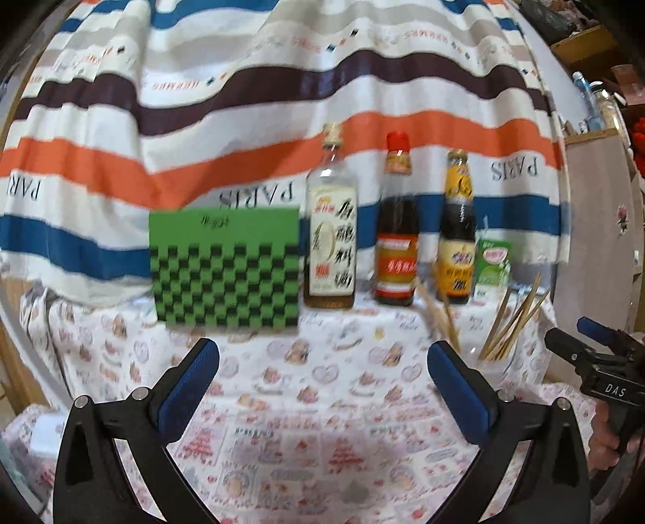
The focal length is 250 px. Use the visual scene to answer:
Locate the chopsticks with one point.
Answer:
[512,319]

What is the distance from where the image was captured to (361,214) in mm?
345

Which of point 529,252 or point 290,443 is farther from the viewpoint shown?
point 529,252

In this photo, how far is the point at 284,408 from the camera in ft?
1.022

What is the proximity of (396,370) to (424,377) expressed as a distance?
57 millimetres

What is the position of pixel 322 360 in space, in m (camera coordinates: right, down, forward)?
(0.002, 0.118, 0.306)

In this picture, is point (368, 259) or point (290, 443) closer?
point (290, 443)

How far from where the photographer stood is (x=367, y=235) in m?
0.353

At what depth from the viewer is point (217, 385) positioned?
29.0 cm

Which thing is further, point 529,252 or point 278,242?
point 529,252

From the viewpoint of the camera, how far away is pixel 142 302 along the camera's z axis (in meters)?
0.298

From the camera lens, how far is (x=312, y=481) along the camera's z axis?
187 millimetres

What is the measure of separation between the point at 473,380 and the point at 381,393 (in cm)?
29.9

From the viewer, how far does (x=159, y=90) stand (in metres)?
0.270

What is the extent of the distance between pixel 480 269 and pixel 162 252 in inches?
18.68

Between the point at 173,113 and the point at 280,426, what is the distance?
48.1cm

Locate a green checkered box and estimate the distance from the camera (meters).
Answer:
(226, 268), 0.248 meters

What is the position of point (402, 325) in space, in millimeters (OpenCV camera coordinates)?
(110, 75, 313)

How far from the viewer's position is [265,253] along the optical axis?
25.1cm

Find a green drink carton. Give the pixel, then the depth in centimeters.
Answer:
[492,262], 35.5 centimeters
